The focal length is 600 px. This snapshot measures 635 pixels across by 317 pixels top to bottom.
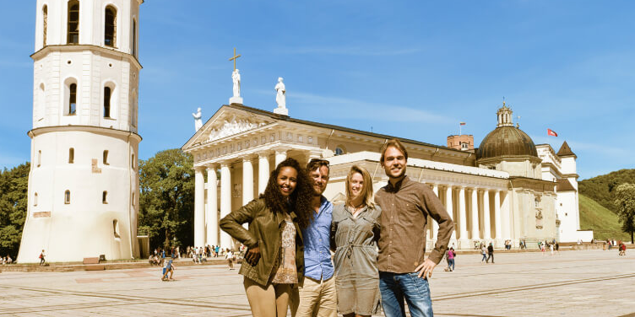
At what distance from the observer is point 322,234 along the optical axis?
521 cm

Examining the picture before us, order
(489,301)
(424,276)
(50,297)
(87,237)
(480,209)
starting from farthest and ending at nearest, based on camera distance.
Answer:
(480,209) → (87,237) → (50,297) → (489,301) → (424,276)

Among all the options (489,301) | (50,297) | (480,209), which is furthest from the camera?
(480,209)

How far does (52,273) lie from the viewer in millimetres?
32957

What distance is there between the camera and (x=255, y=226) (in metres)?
4.96

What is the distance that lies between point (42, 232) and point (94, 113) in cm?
862

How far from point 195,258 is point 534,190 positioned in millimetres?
48929

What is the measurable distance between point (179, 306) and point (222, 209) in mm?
46101

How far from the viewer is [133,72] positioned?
44.6 meters

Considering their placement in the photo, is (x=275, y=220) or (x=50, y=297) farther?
(x=50, y=297)

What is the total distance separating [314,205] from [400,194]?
0.78 m

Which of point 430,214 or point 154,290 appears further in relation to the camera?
point 154,290

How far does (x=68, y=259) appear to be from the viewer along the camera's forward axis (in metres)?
38.8

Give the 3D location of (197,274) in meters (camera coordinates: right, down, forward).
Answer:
(-6.04, 5.84, 30.13)

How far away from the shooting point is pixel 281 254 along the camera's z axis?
499 centimetres

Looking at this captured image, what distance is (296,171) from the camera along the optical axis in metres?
5.19

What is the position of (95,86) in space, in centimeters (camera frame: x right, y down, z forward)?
(-1522, -495, 4150)

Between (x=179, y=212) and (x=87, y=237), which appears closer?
(x=87, y=237)

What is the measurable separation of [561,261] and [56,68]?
115 feet

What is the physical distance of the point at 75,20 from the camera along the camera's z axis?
140 ft

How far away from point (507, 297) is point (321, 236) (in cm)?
963

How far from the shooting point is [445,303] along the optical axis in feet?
41.0

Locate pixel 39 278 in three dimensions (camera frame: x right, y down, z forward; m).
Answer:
(-12.82, 5.55, 27.84)
